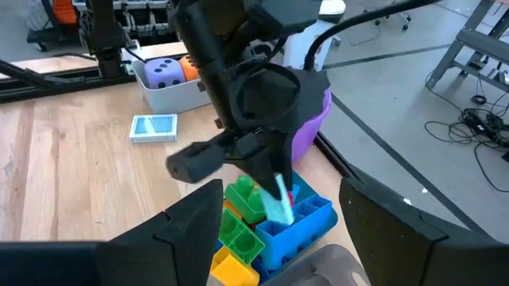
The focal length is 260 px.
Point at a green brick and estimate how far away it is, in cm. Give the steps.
Position in the image: (239, 238)
Edges: (226, 247), (247, 226)
Apparent size = sqrt((247 - 226)^2 + (247 - 226)^2) = 30 px
Physical size: about 3.3 cm
Distance = focal length * physical size / apparent size = 260 * 3.3 / 30 = 28.6 cm
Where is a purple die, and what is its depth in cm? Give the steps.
Position in the image: (163, 68)
Edges: (146, 76), (181, 68)
Apparent size = sqrt((181 - 146)^2 + (76 - 68)^2) = 36 px
Physical size: about 7.7 cm
Distance = focal length * physical size / apparent size = 260 * 7.7 / 36 = 55.6 cm
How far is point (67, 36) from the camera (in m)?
2.301
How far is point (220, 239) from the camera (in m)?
0.299
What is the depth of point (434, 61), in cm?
300.5
